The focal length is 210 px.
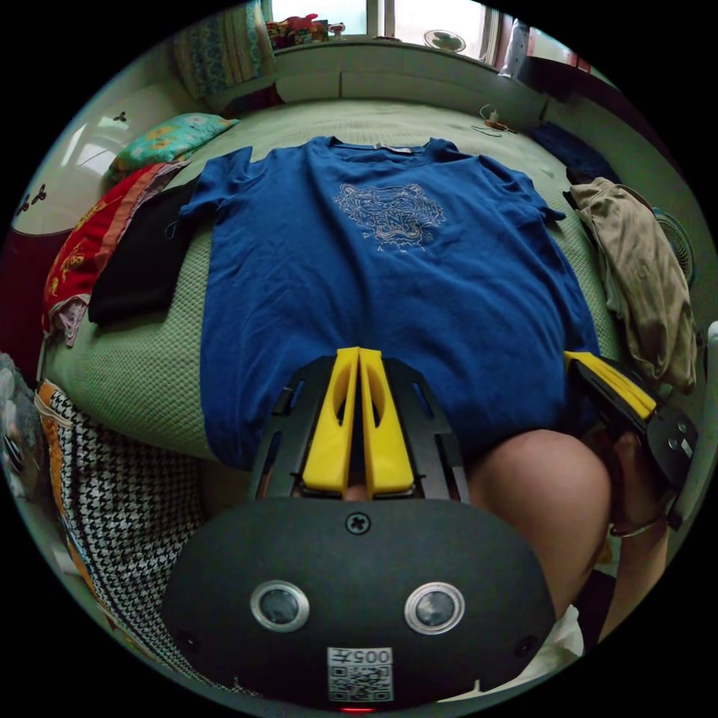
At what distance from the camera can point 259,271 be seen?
0.184 m

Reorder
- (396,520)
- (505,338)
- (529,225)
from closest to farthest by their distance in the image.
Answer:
(396,520)
(505,338)
(529,225)

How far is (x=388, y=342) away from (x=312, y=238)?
136mm

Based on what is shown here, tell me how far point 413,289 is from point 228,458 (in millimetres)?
239

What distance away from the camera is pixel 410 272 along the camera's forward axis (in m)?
0.179

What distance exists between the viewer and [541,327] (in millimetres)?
166

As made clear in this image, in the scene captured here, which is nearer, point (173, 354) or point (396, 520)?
point (396, 520)

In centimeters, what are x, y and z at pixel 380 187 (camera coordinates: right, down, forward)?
(2.4, -23.2, 21.7)

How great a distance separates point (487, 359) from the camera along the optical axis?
0.161 m

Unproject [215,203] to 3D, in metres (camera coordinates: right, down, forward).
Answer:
(-0.193, -0.212, 0.186)

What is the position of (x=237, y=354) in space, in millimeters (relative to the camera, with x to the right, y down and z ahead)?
(-110, -9, 167)

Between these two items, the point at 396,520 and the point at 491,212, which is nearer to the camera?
the point at 396,520

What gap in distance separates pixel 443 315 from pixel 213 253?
0.262m

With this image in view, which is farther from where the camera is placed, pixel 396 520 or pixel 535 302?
pixel 535 302

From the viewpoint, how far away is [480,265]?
0.604ft

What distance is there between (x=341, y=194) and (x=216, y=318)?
0.205 meters

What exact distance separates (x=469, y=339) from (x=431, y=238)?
117 millimetres

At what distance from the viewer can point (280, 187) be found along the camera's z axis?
0.699ft

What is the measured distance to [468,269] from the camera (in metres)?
0.182

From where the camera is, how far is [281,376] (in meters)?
0.160

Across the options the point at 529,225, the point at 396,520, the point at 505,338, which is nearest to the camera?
the point at 396,520

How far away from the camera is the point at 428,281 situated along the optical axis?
0.580 feet

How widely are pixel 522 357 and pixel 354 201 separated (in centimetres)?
24.9
